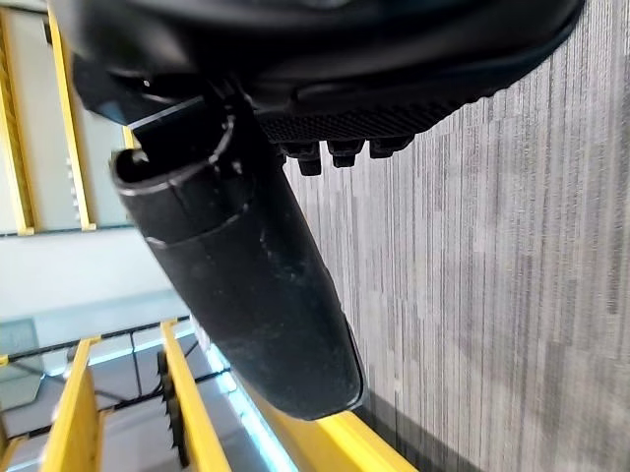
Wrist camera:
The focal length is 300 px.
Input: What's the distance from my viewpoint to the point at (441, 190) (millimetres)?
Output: 776 millimetres.
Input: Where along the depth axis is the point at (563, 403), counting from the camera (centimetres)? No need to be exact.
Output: 58 centimetres.
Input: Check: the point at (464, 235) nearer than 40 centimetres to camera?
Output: No.
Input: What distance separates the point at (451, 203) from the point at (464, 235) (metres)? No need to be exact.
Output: 0.09 metres.
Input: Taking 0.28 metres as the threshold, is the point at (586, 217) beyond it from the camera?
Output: Yes.
